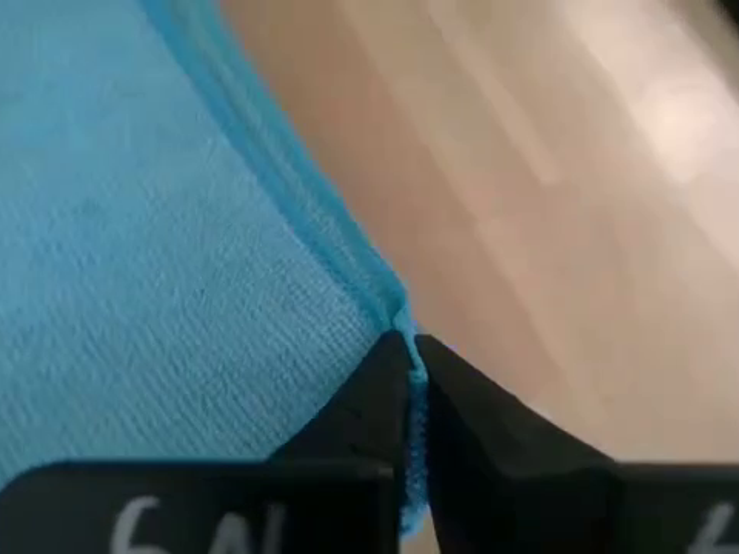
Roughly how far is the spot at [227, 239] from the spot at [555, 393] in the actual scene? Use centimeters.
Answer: 10.2 cm.
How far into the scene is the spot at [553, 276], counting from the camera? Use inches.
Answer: 6.3 in.
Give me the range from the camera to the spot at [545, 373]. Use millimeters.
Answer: 147 mm.
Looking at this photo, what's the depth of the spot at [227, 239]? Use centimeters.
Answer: 12.3 cm.
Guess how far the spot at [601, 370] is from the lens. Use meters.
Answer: 0.154 m.
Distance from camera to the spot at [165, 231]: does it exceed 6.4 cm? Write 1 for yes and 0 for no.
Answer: 1
